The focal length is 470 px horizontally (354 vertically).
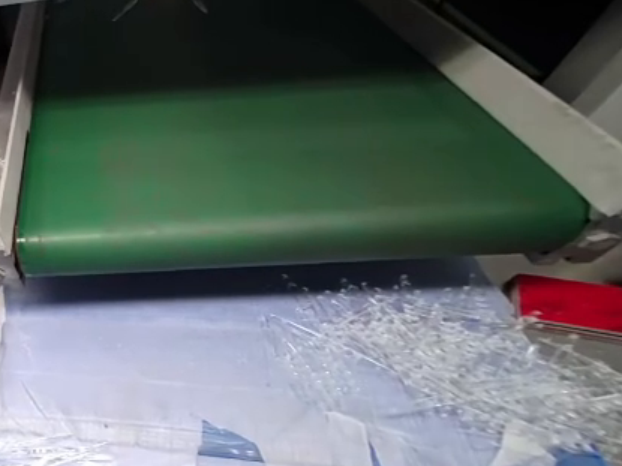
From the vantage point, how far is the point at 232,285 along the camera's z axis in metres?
0.543

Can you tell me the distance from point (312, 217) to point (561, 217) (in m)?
0.175

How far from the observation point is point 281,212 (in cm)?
44.6

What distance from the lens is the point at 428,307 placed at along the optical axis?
1.807 feet

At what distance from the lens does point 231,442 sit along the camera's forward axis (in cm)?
38.4

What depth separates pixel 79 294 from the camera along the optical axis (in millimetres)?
479

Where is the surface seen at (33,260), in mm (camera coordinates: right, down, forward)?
(-208, 21, 362)

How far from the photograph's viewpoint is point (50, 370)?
0.390 m

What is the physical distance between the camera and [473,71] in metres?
0.618

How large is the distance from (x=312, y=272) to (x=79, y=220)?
0.279m

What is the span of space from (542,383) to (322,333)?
153mm

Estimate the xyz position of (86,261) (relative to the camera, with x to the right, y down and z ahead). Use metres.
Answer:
(-0.168, 0.024, 0.383)

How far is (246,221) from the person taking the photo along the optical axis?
0.431 m

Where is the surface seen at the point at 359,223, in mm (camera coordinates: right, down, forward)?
(34, -10, 463)

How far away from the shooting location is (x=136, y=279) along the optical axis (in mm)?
514
